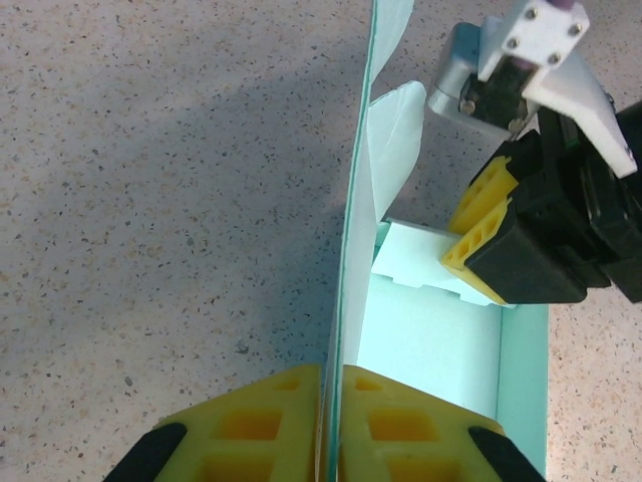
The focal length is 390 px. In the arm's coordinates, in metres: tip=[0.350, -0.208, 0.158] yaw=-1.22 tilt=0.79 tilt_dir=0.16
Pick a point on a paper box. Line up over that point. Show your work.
Paper box: pixel (431, 341)
Going straight down, the gripper lands at: (282, 369)
Error right in the picture: about 0.093 m
Error up in the picture: about 0.016 m
Picture right, in the arm's axes = (cos(yaw), sin(yaw)) = (cos(-1.22), sin(-1.22)) = (0.344, -0.939)
Picture up, in the arm's axes = (-sin(yaw), cos(yaw)) = (0.939, 0.344)
Move = error right * picture right + error up * picture up = 0.093 * (0.344, -0.939) + 0.016 * (0.939, 0.344) = (0.047, -0.082) m
New position = tip + move = (0.350, -0.208) + (0.047, -0.082) = (0.397, -0.290) m
Distance to move = sqrt(0.047^2 + (-0.082)^2) = 0.095 m
Lined up to begin with (within 0.02 m)? 0.095 >= 0.02, so no
